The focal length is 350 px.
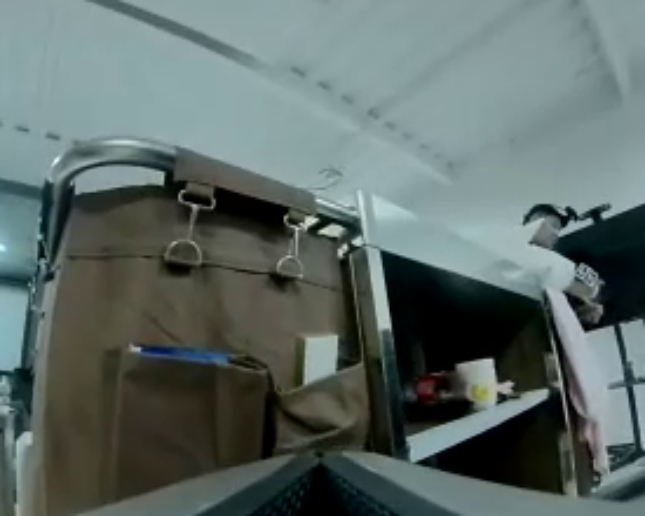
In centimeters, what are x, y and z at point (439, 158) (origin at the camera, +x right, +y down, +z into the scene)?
(131.4, -113.0, 380.2)

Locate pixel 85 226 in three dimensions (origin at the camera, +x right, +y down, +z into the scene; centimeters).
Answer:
(-20.7, -2.9, 27.6)

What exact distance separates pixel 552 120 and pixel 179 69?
3530mm

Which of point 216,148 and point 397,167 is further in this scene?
point 397,167

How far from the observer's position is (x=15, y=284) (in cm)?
254.0

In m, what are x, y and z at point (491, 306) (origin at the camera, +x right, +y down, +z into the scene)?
(0.422, 0.118, 0.827)

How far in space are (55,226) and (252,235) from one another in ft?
0.64

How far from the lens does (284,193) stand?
1.156 feet

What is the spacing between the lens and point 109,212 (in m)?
0.28

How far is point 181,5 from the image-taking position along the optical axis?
165.3 cm

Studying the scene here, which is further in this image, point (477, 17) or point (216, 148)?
point (216, 148)

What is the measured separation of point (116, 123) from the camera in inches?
99.75

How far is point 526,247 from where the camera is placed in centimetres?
105.5

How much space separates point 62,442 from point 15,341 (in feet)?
10.85

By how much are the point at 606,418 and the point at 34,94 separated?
12.162 ft

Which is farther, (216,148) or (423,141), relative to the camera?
(423,141)

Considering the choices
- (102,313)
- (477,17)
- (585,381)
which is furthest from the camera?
(477,17)

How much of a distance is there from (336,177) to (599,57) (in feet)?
9.08

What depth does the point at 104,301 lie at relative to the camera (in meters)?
0.25

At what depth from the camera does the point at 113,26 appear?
5.855 feet

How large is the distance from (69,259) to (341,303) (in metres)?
0.28

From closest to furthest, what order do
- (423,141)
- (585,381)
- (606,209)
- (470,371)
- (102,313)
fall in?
(102,313), (470,371), (585,381), (606,209), (423,141)

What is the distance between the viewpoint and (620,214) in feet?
7.83
